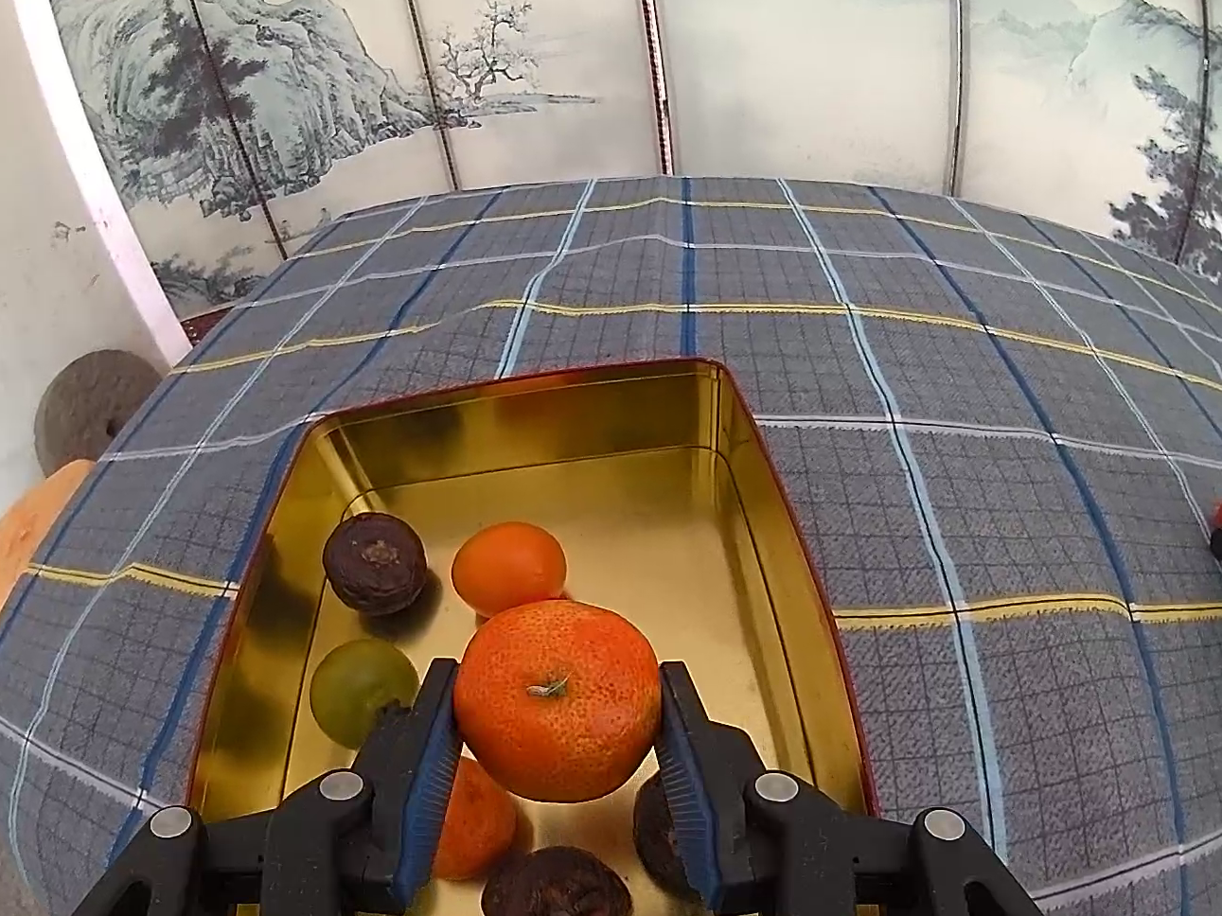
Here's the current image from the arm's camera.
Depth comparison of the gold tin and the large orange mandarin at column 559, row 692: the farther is the gold tin.
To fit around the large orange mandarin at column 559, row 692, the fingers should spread 3.6 cm.
